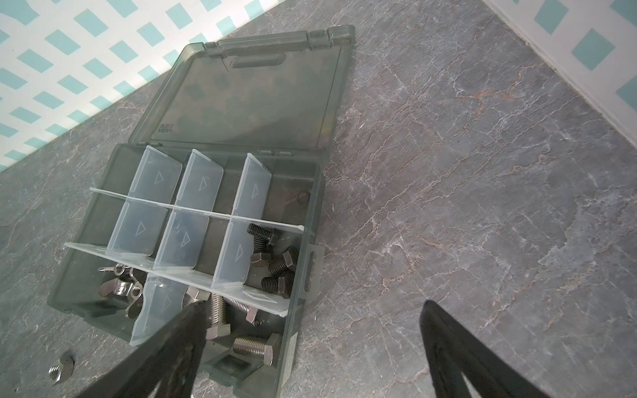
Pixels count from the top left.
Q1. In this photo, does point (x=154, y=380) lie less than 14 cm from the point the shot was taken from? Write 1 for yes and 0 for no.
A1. 1

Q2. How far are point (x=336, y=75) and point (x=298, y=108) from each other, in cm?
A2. Roughly 6.3 cm in a straight line.

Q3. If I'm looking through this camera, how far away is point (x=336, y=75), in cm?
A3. I'd say 28.8 cm.

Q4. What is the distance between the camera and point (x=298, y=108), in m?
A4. Looks like 0.301 m.

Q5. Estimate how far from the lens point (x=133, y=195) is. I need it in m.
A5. Its depth is about 0.263 m.

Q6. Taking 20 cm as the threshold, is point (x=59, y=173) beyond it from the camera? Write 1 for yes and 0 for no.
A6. 1

